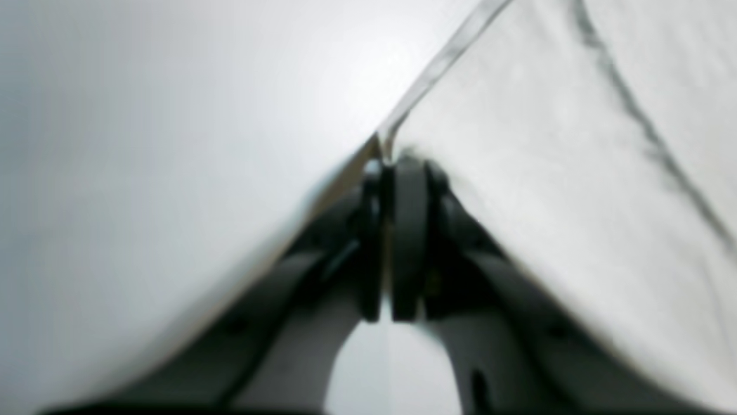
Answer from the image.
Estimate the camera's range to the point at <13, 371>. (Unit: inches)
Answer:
Roughly 4.7in from the viewpoint.
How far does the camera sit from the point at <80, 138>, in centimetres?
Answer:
The camera is 13.3cm from the point at <80, 138>.
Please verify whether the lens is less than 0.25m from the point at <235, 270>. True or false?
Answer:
True
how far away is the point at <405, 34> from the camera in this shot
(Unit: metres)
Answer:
The camera is 0.170m from the point at <405, 34>.
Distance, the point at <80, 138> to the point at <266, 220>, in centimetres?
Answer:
Roughly 6.5cm in a straight line.
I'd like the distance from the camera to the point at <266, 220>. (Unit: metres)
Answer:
0.145m from the camera.
